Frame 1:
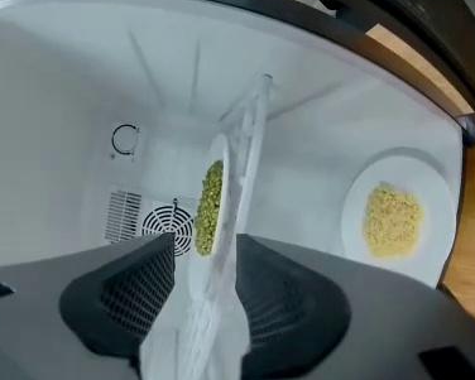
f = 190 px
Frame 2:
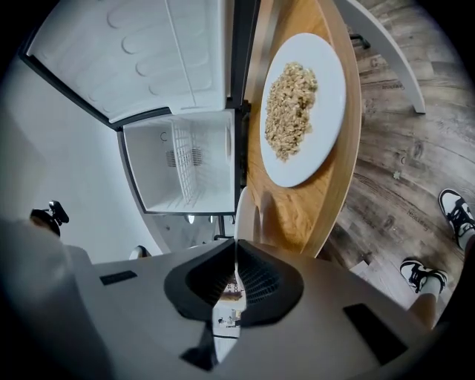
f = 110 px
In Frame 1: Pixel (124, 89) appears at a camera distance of 15.3 centimetres.
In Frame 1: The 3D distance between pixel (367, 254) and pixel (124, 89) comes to 34.0 centimetres.
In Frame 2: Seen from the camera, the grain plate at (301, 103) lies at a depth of 6.7 centimetres.
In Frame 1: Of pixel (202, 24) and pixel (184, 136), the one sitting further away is pixel (184, 136).
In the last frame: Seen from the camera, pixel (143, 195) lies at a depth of 41.5 centimetres.
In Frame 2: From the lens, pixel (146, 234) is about 144.8 centimetres away.
